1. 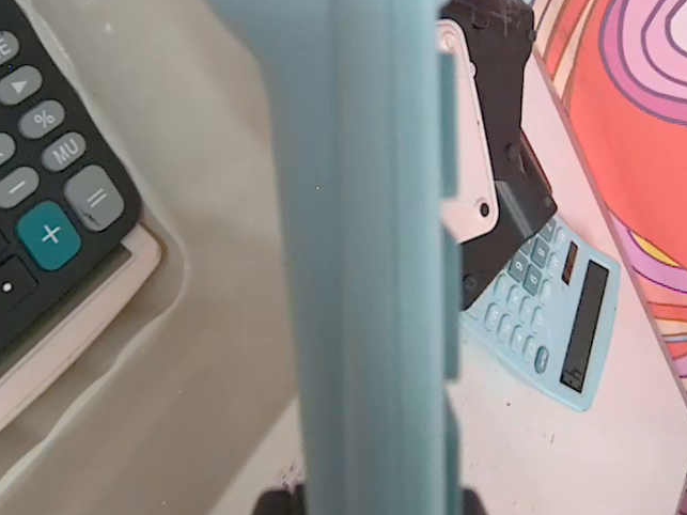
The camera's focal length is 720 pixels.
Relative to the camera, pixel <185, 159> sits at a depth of 285 mm.
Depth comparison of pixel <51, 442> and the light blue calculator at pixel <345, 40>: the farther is pixel <51, 442>.
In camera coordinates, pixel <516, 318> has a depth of 518 mm.
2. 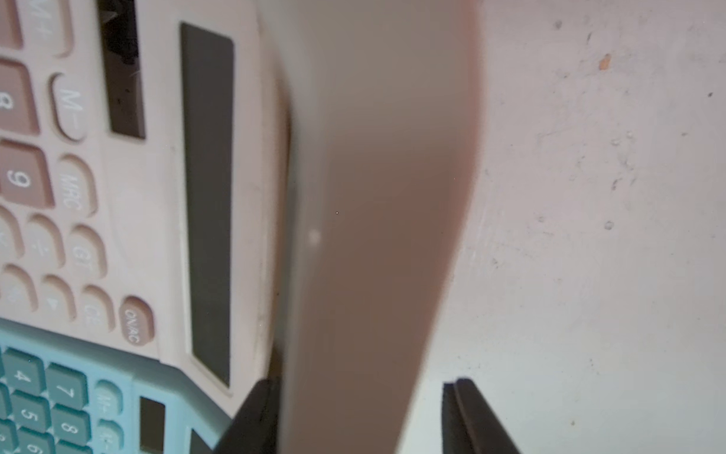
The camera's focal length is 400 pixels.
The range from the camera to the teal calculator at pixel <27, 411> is 179 mm.
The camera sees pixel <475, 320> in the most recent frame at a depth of 232 mm.
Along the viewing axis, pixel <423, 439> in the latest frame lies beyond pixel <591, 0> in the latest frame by 138 mm.
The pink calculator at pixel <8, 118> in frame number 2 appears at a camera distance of 114 mm.
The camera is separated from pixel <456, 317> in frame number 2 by 231 mm.
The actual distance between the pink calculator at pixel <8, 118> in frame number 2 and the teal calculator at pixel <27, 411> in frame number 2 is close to 126 mm.
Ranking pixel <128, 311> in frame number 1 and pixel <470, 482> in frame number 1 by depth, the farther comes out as pixel <470, 482> in frame number 1.
